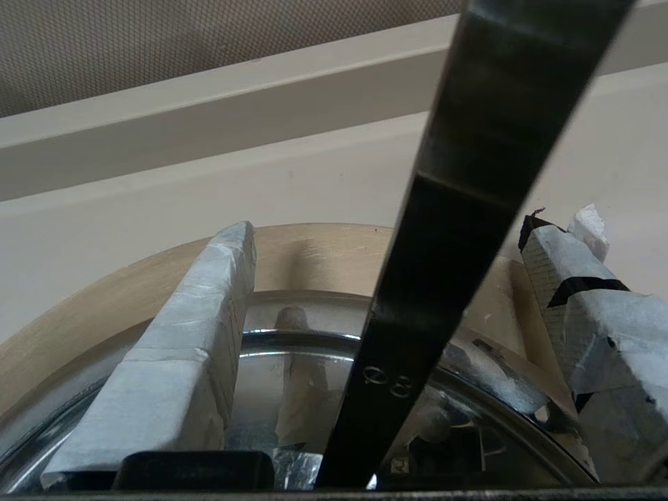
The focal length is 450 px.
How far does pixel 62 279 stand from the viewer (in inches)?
6.34

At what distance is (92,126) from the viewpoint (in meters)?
0.152

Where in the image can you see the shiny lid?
[268,389]

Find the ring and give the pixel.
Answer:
(80, 306)

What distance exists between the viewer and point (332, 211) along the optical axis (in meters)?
0.155

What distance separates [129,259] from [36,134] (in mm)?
51

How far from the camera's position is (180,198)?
0.549 feet

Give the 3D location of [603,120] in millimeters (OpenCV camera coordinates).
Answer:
(98, -47, 157)

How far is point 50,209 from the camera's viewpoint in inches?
6.87

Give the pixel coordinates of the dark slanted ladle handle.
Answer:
(463, 208)

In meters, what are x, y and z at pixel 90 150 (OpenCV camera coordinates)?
(-0.086, -0.035, 0.161)

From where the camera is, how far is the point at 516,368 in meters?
0.089

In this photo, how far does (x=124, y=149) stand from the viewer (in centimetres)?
16.3

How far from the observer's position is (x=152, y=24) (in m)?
0.146
